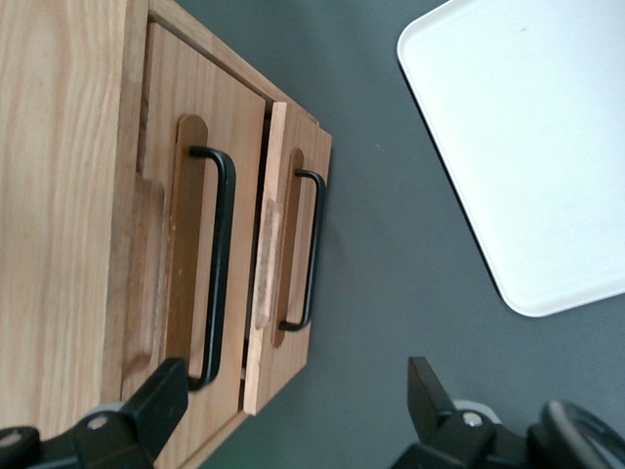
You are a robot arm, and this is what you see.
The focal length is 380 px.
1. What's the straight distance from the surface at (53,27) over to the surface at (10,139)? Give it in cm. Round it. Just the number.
7
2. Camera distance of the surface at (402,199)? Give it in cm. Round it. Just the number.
48
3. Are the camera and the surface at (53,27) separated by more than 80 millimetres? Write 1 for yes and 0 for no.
1
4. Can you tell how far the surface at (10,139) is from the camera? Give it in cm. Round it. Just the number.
23
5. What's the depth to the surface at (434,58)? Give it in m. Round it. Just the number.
0.46
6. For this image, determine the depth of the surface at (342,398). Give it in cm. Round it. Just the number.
52
